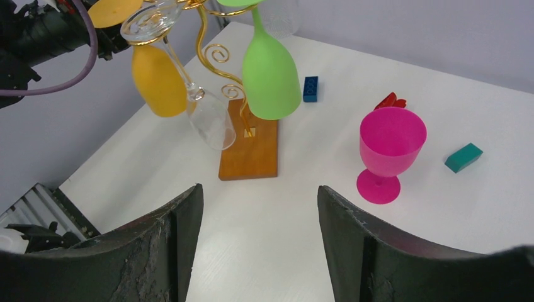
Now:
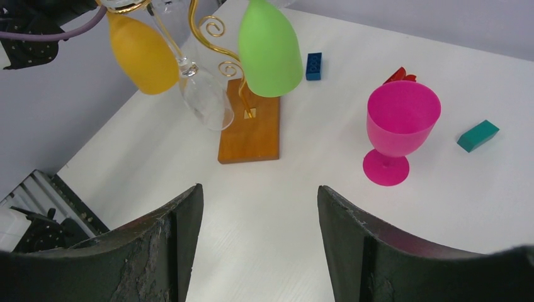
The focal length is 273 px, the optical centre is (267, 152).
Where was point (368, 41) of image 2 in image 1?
[362, 67]
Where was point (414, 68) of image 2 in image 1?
[404, 93]
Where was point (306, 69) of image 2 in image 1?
[304, 92]
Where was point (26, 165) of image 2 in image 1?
[28, 178]
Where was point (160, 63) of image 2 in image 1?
[168, 86]
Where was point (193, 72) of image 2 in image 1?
[199, 96]
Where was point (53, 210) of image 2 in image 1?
[54, 223]
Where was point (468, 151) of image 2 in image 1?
[455, 171]
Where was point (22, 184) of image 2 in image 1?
[23, 198]
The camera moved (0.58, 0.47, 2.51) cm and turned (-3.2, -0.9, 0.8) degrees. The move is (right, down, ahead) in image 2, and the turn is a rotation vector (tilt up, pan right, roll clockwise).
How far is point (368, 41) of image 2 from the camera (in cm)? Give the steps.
Match in image 1: (362, 67)
Lens distortion: small
With the camera's turn undone = (362, 67) rotated by (3.2, 0.9, -0.8) degrees = (367, 48)
Shift in y = 48 - 41 = 7 px, too small to triangulate
Depth ~ 61.7 cm
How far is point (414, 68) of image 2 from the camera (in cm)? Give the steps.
Match in image 1: (404, 93)
Lens distortion: small
With the camera's turn undone = (404, 93) rotated by (3.2, 0.9, -0.8) degrees = (410, 74)
Shift in y = 74 - 68 = 6 px, too small to triangulate
Depth ~ 55.2 cm
